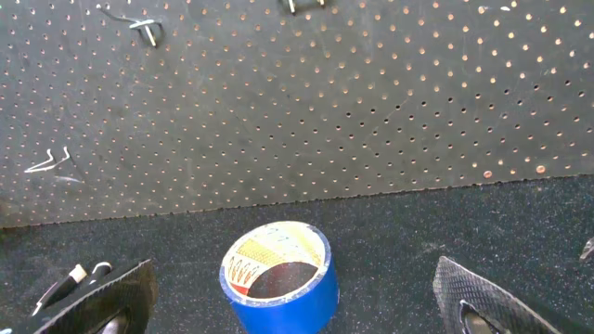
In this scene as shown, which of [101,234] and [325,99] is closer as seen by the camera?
[325,99]

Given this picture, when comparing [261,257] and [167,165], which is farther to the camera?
[167,165]

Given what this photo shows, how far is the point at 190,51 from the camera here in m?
0.324

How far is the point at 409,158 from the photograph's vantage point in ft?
1.113

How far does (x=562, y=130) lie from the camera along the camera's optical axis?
0.301m

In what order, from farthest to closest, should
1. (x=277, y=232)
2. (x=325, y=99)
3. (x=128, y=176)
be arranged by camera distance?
(x=128, y=176) > (x=325, y=99) > (x=277, y=232)

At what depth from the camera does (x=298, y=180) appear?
0.376m

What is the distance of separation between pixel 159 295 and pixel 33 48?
0.318 meters

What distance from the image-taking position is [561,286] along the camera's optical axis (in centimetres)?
22.7

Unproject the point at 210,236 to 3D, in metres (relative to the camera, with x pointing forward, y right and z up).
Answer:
(0.370, -0.104, -0.080)

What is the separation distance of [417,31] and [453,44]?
36mm

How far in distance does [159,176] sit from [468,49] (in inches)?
15.15

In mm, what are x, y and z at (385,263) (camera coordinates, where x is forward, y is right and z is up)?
(280, 83, -87)

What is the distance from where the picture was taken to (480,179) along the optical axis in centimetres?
33.7

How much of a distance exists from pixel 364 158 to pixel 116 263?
0.318m

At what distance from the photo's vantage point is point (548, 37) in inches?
10.54

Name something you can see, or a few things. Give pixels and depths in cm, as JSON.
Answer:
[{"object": "white-tipped plier handles", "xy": [69, 276], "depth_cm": 35.1}, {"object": "tape roll", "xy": [277, 277], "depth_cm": 28.6}]

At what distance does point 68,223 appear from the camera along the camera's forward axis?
1.531ft
